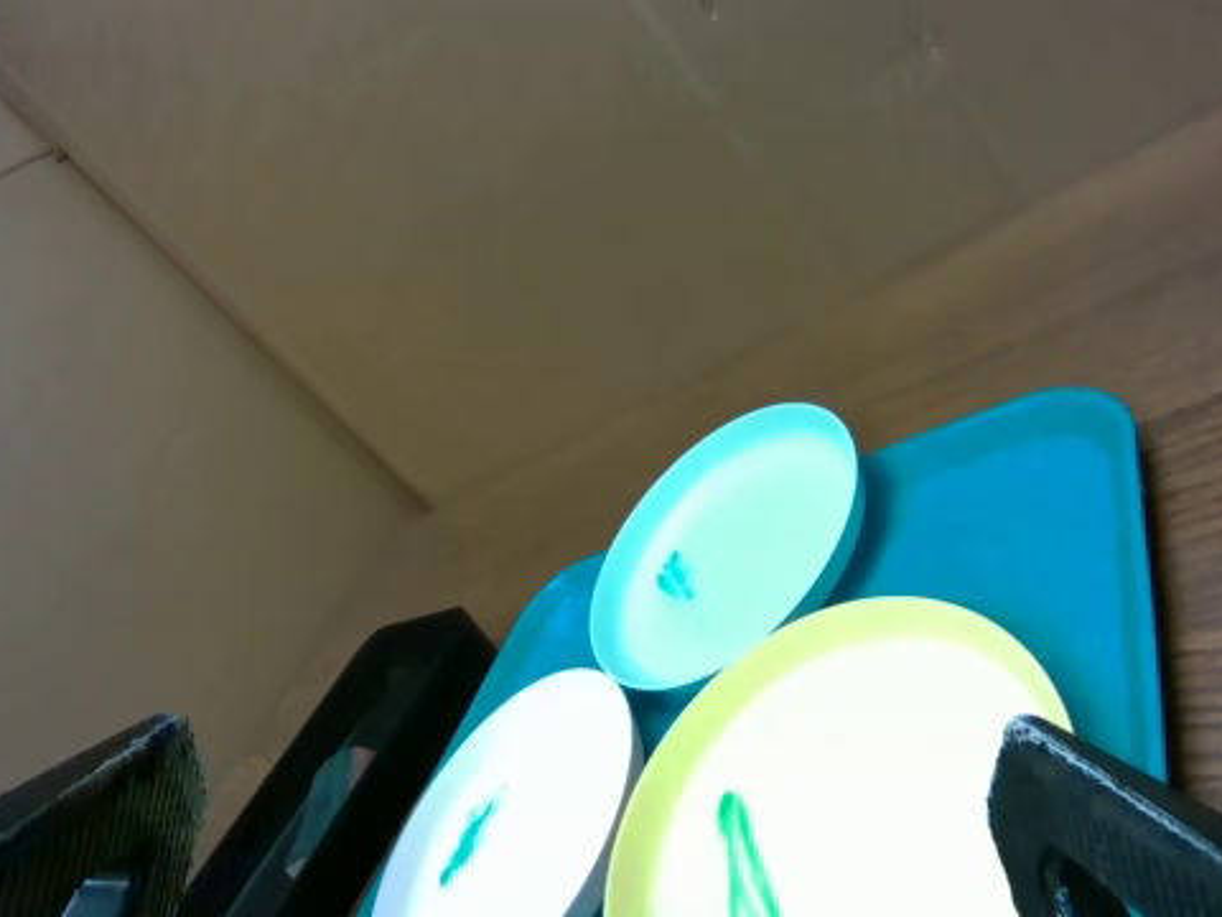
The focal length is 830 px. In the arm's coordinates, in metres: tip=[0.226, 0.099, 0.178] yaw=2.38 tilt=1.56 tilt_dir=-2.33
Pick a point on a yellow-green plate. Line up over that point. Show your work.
Yellow-green plate: pixel (856, 750)
Going straight down, the gripper lands: below the picture
Offset right in the picture ≈ -0.033 m
Offset up in the picture ≈ 0.165 m
Picture right, in the arm's axes = (cos(yaw), sin(yaw)) = (cos(2.38), sin(2.38)) = (-0.724, 0.690)
Picture up, in the arm's axes = (-sin(yaw), cos(yaw)) = (-0.690, -0.724)
Move = offset right * picture right + offset up * picture up = -0.033 * (-0.724, 0.690) + 0.165 * (-0.690, -0.724) = (-0.090, -0.142) m
Target = tip + move = (0.226, 0.099) + (-0.090, -0.142) = (0.136, -0.043) m
Distance to move = sqrt((-0.090)^2 + (-0.142)^2) = 0.168 m
Lined up to begin with (within 0.02 m)? 0.168 >= 0.02, so no
